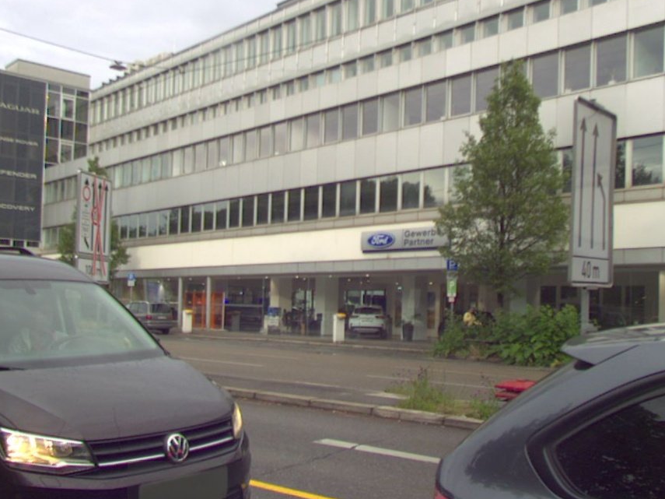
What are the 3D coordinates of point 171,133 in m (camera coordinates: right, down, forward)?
(-11.49, -8.01, 54.77)

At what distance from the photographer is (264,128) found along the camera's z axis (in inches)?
1600

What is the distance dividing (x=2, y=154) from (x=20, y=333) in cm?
5863

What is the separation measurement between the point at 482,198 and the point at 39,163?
45.7 metres

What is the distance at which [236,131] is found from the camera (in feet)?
139

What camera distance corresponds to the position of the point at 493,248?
24.8 m

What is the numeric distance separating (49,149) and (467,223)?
4749 cm

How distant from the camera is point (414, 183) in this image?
35.1 m

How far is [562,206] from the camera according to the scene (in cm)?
2622

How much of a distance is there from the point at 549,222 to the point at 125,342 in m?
21.3

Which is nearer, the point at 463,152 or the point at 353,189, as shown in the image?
the point at 463,152

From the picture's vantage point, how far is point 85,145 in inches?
2503

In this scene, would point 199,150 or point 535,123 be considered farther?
point 199,150

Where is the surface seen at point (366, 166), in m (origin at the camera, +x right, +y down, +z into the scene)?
(1.45, -3.53, 34.76)

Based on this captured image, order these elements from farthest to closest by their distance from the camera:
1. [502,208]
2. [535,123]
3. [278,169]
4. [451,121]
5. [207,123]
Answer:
[207,123], [278,169], [451,121], [535,123], [502,208]

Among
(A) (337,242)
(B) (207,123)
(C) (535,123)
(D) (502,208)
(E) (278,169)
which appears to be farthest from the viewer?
(B) (207,123)

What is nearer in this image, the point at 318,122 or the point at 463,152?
the point at 463,152

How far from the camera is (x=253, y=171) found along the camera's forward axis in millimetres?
40741

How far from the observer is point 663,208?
82.5 feet

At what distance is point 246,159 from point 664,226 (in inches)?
962

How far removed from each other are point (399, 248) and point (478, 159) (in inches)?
290

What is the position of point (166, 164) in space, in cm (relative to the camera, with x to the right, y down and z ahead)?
(-1112, -550, 5135)

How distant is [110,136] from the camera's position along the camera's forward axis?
61165 mm
